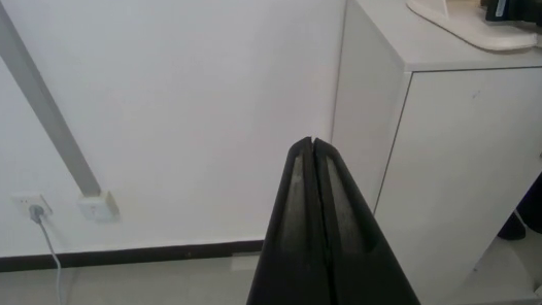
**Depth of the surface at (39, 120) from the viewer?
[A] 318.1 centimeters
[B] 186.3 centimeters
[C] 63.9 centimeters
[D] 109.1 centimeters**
C

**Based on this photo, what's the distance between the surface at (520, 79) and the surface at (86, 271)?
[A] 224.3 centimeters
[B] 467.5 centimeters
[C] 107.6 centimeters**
C

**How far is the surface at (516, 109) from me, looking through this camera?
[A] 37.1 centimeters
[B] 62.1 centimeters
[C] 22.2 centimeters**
A

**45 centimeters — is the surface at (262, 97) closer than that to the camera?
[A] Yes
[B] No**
B

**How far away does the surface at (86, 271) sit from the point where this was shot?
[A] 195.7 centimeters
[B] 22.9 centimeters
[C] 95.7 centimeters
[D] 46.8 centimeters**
C

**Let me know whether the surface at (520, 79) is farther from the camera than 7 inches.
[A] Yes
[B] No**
A

